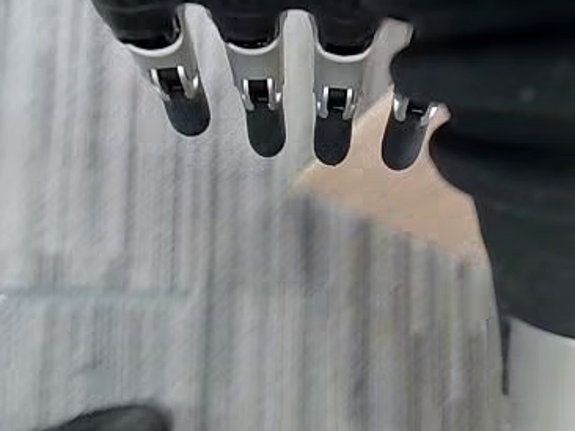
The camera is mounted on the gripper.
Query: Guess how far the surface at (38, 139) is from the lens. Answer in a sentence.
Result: The surface at (38, 139) has a depth from the camera of 52.4 cm.
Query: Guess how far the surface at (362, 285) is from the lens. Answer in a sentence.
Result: The surface at (362, 285) has a depth from the camera of 59.2 cm.
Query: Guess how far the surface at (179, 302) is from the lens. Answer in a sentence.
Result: The surface at (179, 302) has a depth from the camera of 52.8 cm.
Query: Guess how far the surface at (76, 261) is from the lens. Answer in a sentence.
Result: The surface at (76, 261) has a depth from the camera of 50.9 cm.
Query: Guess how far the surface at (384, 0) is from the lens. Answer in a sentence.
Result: The surface at (384, 0) has a depth from the camera of 5.9 cm.
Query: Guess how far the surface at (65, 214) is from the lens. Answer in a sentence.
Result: The surface at (65, 214) has a depth from the camera of 51.5 cm.
